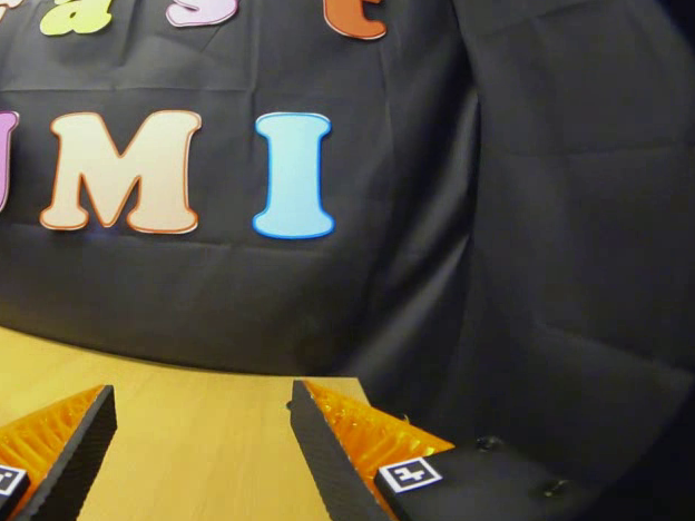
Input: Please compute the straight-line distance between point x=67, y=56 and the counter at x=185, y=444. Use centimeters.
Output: 103 centimeters
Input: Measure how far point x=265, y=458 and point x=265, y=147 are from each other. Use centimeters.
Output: 69 centimeters
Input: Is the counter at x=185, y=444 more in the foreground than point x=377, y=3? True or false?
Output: true
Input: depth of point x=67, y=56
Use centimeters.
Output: 55 centimeters
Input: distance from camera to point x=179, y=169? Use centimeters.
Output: 68 centimeters
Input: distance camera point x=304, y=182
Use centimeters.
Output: 77 centimeters
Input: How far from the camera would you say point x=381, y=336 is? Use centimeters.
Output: 91 centimeters
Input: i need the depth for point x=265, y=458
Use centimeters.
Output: 48 centimeters
